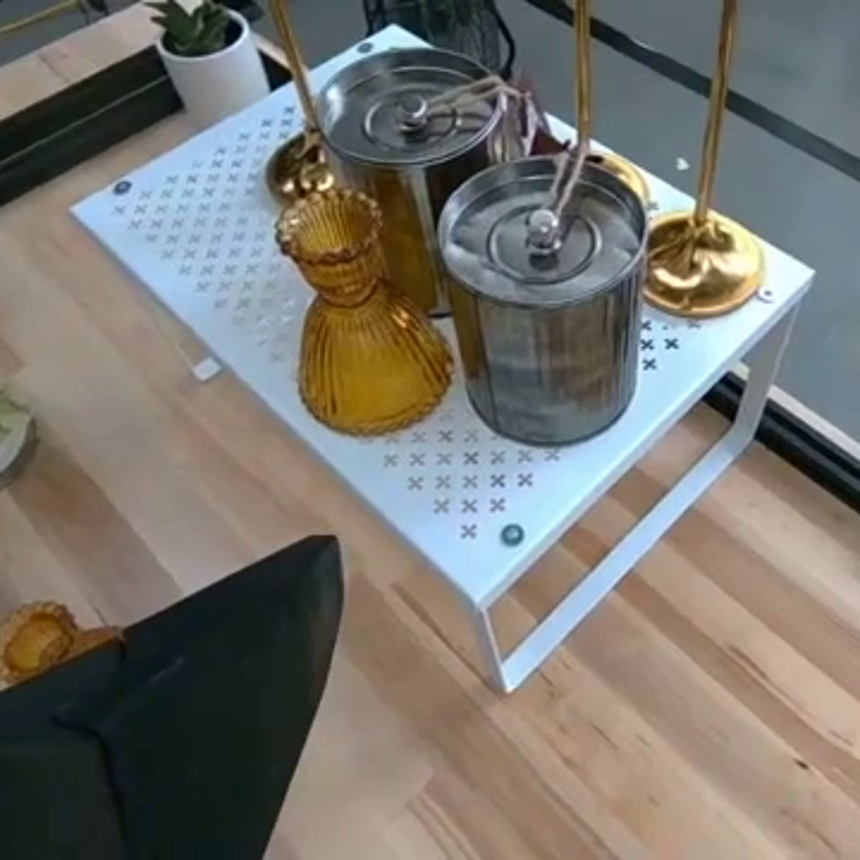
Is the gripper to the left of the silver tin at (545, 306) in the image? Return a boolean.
False
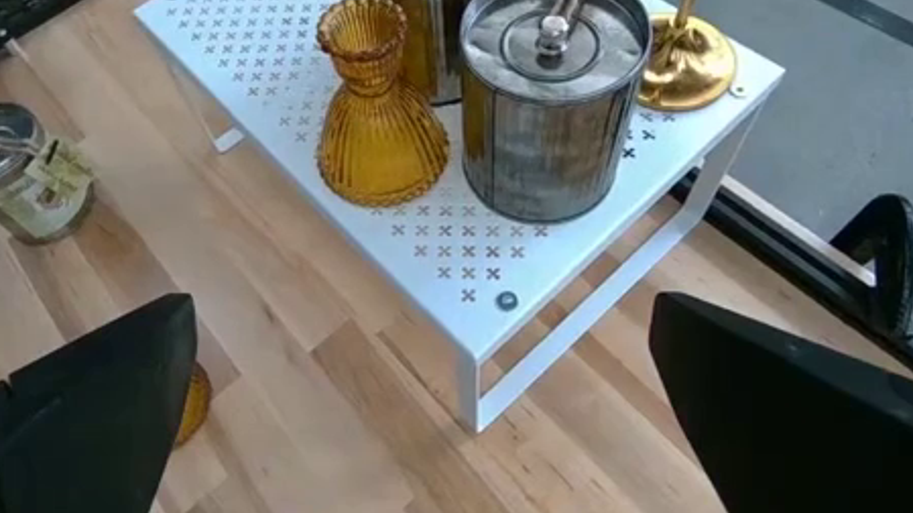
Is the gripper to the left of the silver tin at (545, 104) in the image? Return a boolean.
True
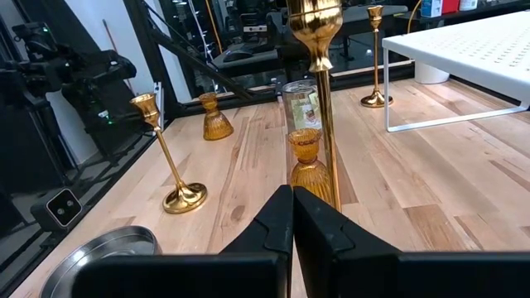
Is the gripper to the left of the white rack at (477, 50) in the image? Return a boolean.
True
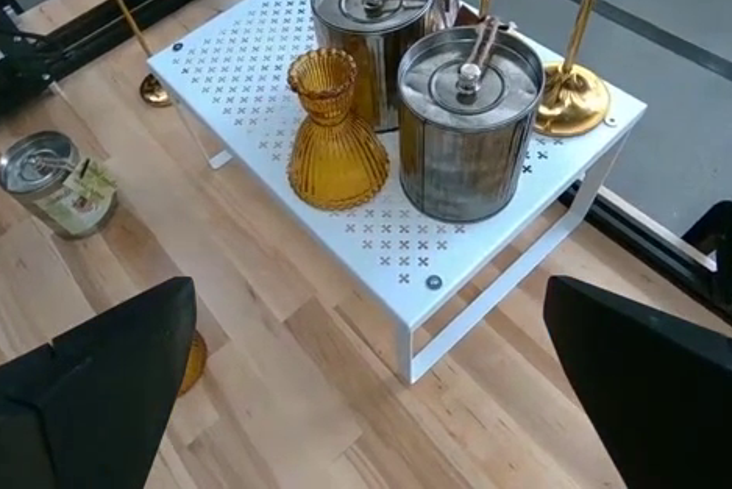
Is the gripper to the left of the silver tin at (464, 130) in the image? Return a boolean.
True
